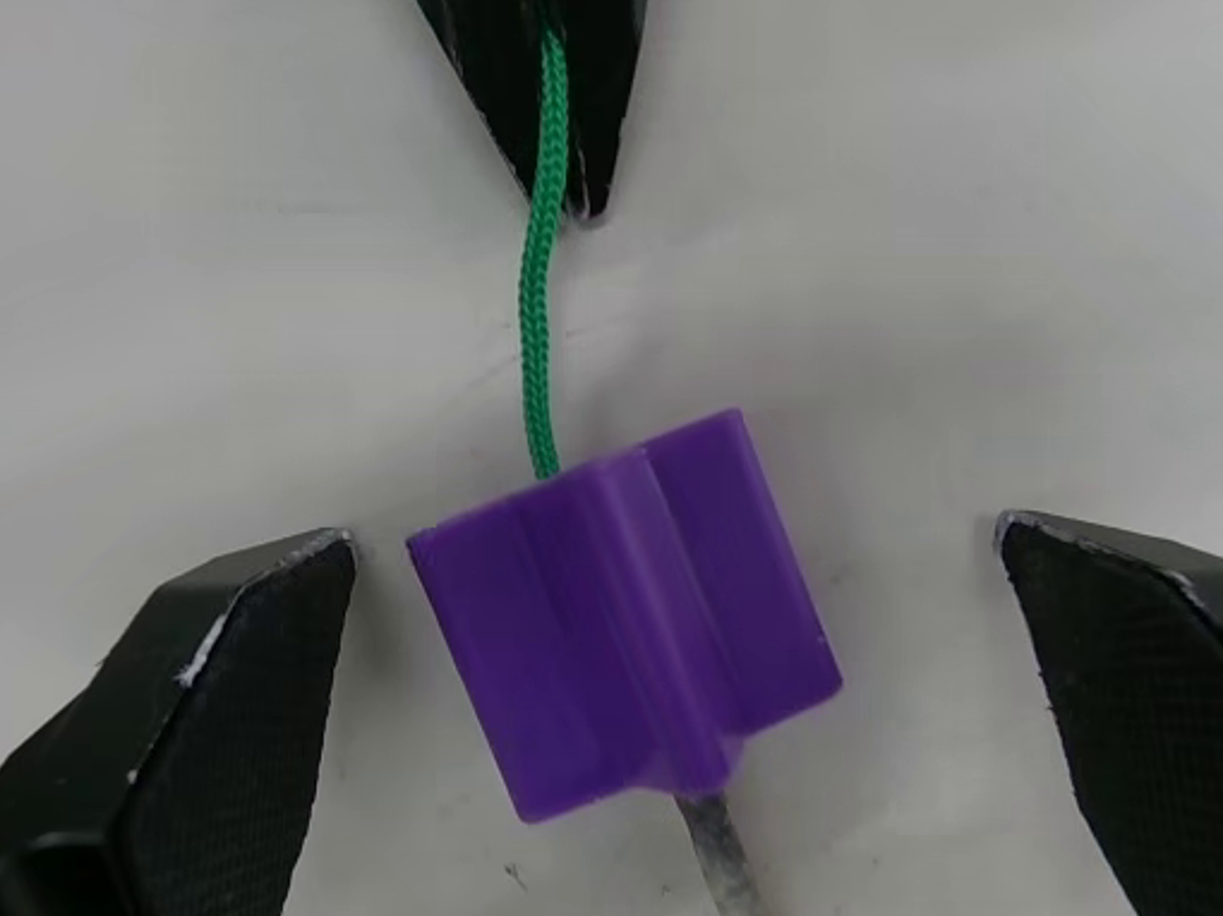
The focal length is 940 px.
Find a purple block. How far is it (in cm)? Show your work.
Location: (629, 622)
Edges: (571, 472), (700, 795)
Size in the image = √((700 − 571)² + (795 − 472)²) = 348 px
Real size ≈ 3.0 cm
Depth = focal length × real size / size in the image = 940 × 3.0 / 348 = 8.1 cm
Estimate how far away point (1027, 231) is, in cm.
10.8
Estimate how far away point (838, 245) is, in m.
0.11
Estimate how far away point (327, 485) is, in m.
0.10
